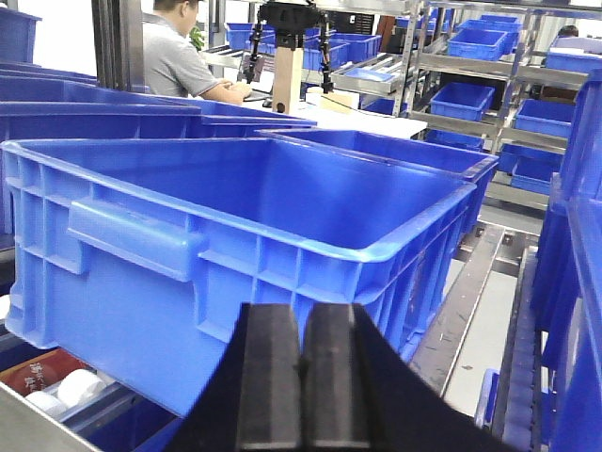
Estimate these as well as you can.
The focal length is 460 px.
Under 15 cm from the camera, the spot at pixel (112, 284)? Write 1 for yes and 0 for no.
0
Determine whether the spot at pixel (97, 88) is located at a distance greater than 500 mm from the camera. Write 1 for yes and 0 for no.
1
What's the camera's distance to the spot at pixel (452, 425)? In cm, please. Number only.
7.2
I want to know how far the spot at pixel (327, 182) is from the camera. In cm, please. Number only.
67.0
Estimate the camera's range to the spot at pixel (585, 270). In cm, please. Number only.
29.0
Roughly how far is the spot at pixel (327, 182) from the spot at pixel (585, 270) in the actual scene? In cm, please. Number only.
41.0
